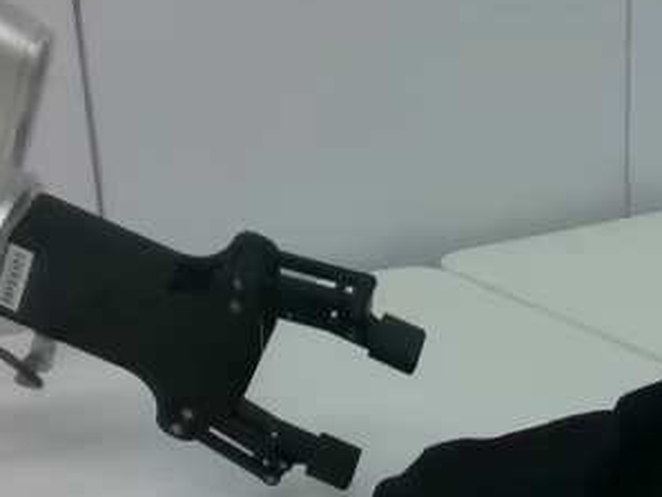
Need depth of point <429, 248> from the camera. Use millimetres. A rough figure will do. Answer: 950
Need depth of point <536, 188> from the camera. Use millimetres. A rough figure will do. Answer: 978
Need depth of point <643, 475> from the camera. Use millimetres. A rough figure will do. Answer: 543
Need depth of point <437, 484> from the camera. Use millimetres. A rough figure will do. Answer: 535
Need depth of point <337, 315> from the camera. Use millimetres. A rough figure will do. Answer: 527
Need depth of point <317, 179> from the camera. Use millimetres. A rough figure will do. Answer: 902
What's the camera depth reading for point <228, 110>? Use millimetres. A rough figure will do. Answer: 865
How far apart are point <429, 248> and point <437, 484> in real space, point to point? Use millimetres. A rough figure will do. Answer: 427
